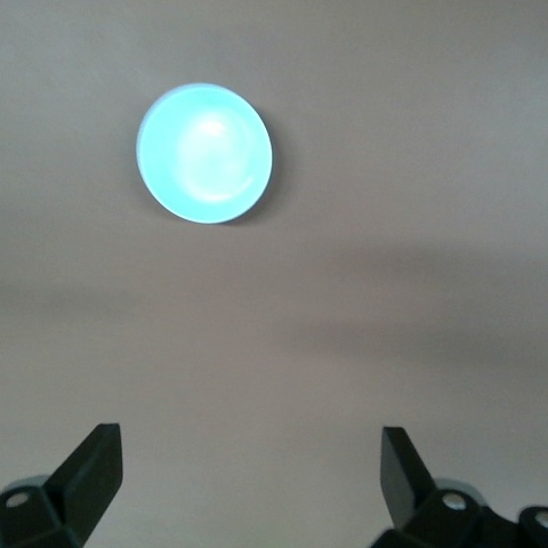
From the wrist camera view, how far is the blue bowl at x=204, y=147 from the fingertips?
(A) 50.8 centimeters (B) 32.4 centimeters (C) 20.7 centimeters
(B) 32.4 centimeters
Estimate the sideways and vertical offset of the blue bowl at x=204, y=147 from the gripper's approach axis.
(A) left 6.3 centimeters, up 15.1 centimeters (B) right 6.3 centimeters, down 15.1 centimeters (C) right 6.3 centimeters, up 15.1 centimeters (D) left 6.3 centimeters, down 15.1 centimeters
(A) left 6.3 centimeters, up 15.1 centimeters
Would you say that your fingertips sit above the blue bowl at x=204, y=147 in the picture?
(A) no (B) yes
(A) no
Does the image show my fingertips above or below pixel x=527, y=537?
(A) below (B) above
(B) above
